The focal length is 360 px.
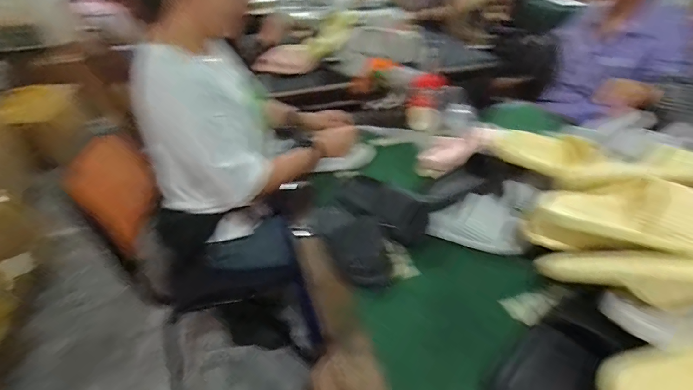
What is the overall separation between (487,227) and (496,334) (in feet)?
0.690

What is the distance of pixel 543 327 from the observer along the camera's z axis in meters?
0.541

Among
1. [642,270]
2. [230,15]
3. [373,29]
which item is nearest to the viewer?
[642,270]

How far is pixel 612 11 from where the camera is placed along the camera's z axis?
109.6cm

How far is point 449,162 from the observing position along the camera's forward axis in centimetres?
85.0

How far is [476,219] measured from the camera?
688 mm

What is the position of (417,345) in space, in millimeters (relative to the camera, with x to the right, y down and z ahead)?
(109, 230, 543)

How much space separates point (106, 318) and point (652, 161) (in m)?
1.711

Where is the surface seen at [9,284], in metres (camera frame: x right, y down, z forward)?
(-1.160, 0.307, 1.224)

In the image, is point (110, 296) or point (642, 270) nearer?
point (642, 270)

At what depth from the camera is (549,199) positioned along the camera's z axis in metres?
0.610

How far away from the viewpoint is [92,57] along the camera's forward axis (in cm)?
228.2

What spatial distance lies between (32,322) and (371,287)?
1.370 m

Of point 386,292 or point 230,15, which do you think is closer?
point 386,292

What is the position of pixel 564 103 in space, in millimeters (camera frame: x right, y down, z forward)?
(782, -327, 1276)

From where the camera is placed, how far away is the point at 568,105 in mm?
1268

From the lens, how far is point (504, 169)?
0.711 m

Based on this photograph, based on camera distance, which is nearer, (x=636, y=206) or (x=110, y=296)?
(x=636, y=206)

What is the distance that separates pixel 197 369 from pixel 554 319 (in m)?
1.066

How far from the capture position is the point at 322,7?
1.910 metres

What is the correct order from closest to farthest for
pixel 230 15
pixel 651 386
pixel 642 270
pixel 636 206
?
pixel 651 386 → pixel 642 270 → pixel 636 206 → pixel 230 15

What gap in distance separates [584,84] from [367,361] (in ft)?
3.962

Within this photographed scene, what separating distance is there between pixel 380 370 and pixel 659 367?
1.107 feet
